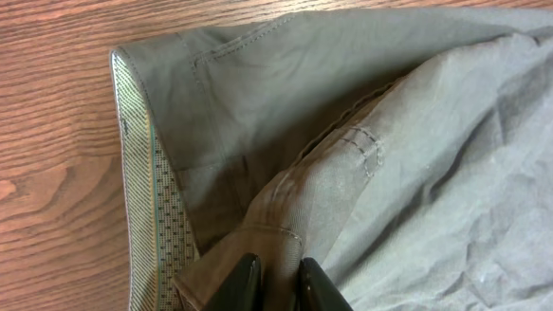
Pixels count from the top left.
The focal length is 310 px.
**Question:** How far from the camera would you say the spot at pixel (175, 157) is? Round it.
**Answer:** It's 8 in away.

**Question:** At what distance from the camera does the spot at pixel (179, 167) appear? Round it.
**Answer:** Looks like 8 in.

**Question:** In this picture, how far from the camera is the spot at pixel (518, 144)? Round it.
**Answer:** Around 9 in.

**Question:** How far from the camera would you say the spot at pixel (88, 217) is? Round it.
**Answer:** It's about 8 in away.

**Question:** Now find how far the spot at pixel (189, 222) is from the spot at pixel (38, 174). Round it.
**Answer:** The distance is about 4 in.

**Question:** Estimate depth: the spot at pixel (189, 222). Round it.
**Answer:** Depth: 8 in.

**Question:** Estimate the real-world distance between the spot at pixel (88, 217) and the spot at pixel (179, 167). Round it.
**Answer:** Best guess: 3 in.

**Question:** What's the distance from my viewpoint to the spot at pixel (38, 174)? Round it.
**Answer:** About 8 in from the camera.

